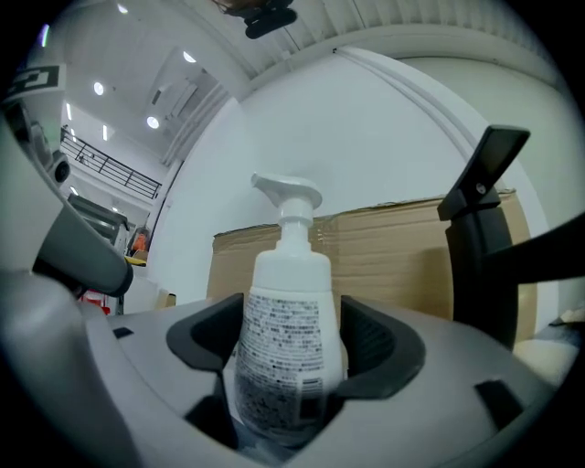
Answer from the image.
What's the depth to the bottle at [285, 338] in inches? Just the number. 2.1
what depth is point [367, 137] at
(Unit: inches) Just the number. 9.4
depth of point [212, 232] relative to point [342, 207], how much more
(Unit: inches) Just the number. 8.0
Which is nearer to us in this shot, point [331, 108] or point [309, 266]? point [309, 266]
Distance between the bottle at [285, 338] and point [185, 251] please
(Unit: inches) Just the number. 26.0
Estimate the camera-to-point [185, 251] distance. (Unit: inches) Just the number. 20.6
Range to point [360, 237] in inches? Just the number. 6.4
